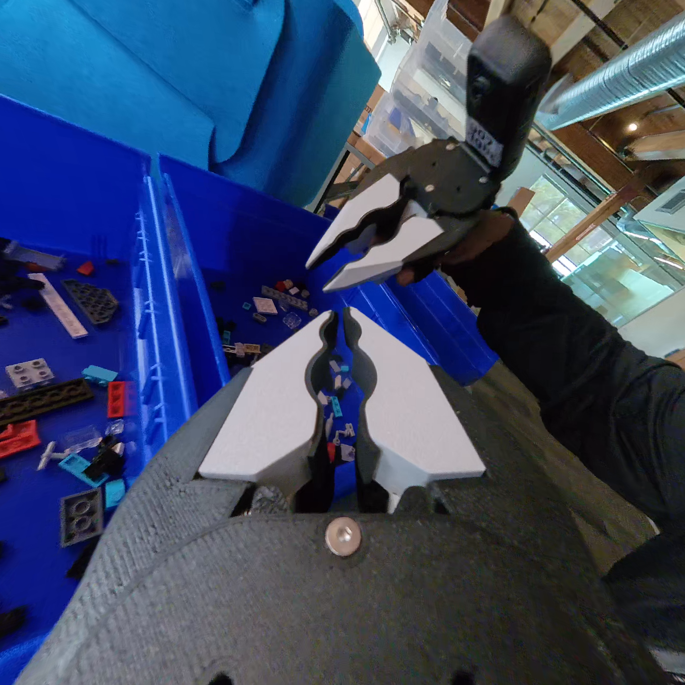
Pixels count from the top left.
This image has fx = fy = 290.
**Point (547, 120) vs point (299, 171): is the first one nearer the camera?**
No.

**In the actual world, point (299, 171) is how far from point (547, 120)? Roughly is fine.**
6.34 meters.

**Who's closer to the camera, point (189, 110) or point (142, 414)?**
Point (142, 414).

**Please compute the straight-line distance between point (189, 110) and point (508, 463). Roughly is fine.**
0.36 meters.

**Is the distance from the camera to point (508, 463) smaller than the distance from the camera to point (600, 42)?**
Yes.

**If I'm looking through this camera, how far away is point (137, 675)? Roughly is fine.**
0.04 meters.

